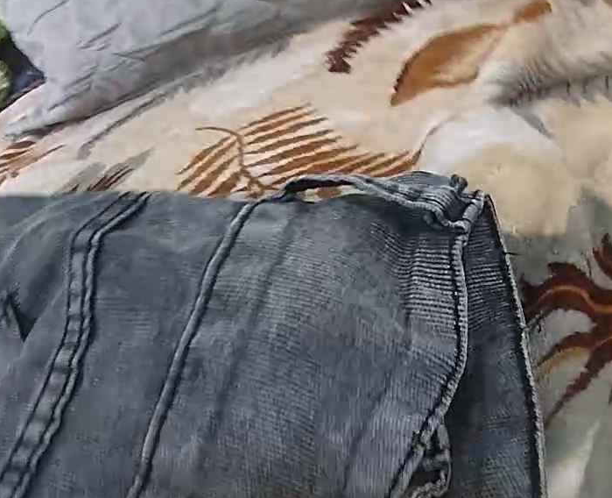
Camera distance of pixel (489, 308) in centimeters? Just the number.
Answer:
14.0
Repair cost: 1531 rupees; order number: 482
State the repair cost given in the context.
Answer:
The repair cost is 1531 rupees.
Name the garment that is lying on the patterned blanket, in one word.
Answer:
Jeans
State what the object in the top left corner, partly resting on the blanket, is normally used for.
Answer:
It is a pillow, normally used to support the head while resting or sleeping.
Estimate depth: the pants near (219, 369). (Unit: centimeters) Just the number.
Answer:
12.4
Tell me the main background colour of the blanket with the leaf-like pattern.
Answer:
The blanket's background is mainly cream.
